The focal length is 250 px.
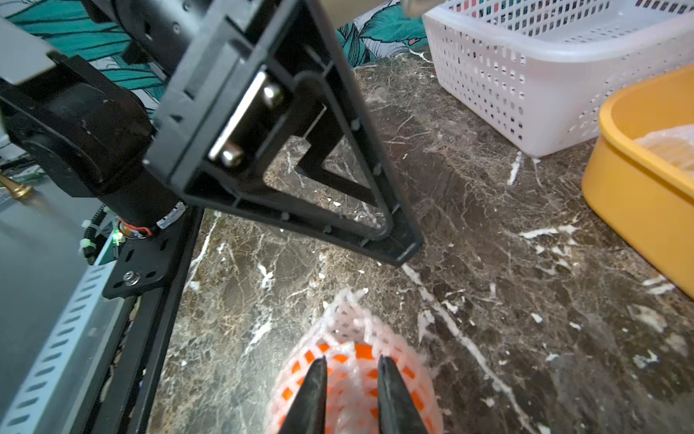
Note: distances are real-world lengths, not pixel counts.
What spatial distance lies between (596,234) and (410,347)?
0.159 meters

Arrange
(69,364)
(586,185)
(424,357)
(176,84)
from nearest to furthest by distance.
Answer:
1. (176,84)
2. (424,357)
3. (586,185)
4. (69,364)

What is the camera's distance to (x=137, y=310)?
241 millimetres

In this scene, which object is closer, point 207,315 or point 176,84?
point 176,84

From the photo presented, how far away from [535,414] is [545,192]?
0.163 m

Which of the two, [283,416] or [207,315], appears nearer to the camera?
[283,416]

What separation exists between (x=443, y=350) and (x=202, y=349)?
0.183 metres

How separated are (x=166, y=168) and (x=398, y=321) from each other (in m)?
0.160

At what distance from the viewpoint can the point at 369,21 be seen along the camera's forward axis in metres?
0.490

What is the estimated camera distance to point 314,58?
8.0cm

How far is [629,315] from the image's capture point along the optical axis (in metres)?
0.150

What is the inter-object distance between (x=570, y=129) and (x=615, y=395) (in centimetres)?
18.0

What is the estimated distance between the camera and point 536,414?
0.435 feet

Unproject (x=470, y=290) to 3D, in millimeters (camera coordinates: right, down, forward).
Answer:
(89, 50, 182)

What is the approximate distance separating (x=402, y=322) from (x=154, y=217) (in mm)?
282

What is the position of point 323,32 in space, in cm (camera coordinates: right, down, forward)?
(-0.6, -4.8, 7.3)

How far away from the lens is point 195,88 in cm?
8.0

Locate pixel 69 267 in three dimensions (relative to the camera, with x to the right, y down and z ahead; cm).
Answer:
(-33.1, 5.6, 30.4)

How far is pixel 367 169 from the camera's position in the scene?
0.294 ft

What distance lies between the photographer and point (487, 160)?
258 millimetres

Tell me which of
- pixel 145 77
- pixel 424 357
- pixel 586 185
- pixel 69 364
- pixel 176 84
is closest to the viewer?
pixel 176 84

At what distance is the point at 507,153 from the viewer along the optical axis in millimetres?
258

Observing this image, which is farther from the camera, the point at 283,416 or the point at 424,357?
the point at 424,357
